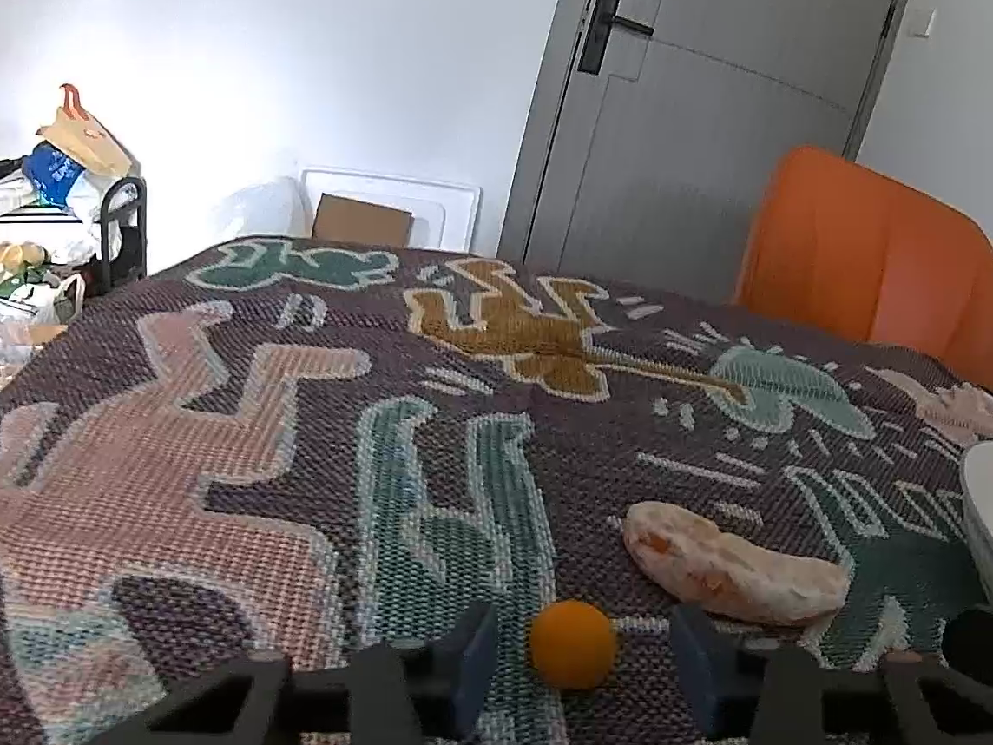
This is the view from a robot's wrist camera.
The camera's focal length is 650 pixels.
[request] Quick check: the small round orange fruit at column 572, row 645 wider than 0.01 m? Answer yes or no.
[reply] Yes.
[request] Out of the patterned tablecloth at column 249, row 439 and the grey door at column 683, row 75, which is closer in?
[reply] The patterned tablecloth.
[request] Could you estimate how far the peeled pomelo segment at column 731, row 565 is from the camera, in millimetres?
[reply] Roughly 202 mm.
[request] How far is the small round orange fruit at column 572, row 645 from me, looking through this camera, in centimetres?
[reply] Roughly 16.4 cm.
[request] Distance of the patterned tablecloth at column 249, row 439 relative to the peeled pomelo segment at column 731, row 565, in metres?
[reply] Roughly 0.179 m.
